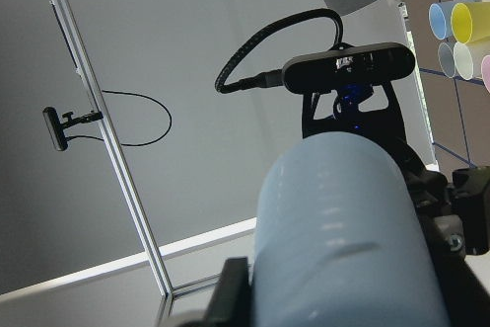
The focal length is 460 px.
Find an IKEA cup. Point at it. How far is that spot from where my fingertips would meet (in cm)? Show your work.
Where the fingertips would meet: pixel (344, 278), depth ~ 16.0 cm
IKEA cup: pixel (476, 21), depth ~ 82.8 cm
Ahead = object depth - fingertip depth = 82.8 - 16.0 = 66.8 cm
Right of the fingertips ~ 28.8 cm
Down from the fingertips ~ -22.2 cm
Straight-line distance = sqrt(ahead**2 + right**2 + down**2) = sqrt(66.8**2 + 28.8**2 + (-22.2)**2) = 76.1 cm
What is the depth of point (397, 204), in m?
0.145
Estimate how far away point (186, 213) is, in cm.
256.2
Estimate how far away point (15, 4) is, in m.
2.224
